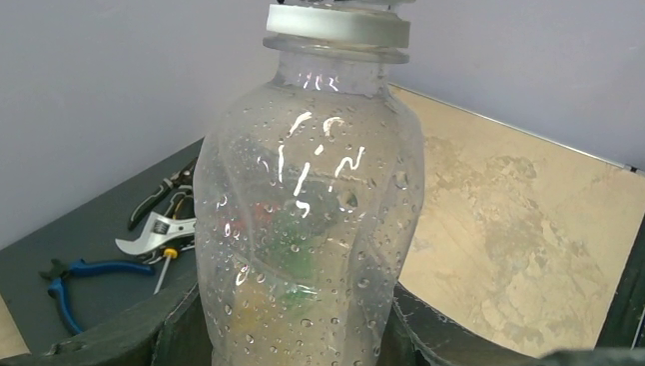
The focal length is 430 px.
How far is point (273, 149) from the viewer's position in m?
0.09

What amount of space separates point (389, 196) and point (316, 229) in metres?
0.02

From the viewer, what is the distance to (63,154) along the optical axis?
62.5 cm

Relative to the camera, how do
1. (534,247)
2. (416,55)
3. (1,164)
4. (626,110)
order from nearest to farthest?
(1,164) < (534,247) < (626,110) < (416,55)

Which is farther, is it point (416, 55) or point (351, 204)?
point (416, 55)

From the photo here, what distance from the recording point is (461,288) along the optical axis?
0.58 metres

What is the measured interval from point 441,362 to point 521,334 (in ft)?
1.81

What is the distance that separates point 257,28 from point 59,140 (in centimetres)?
40.5

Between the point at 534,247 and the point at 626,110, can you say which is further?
the point at 626,110

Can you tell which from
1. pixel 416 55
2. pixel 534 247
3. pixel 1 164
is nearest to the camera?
pixel 1 164

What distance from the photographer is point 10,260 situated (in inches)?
23.24

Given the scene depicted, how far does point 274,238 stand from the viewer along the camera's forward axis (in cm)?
8.7

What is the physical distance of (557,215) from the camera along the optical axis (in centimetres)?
67.3

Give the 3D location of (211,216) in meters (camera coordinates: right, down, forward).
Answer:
(-0.025, 0.008, 0.096)

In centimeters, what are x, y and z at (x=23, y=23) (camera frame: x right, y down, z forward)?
(-36.9, -19.6, 52.4)

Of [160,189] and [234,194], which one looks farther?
[160,189]

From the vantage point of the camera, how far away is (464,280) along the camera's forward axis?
594mm

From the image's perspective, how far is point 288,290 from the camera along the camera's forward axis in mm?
87

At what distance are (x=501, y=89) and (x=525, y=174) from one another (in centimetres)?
21.0

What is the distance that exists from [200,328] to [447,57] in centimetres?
90.4

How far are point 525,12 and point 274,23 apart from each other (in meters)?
0.81

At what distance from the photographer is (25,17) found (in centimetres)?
52.4

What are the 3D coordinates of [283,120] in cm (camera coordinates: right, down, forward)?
(-0.8, -1.3, 8.8)
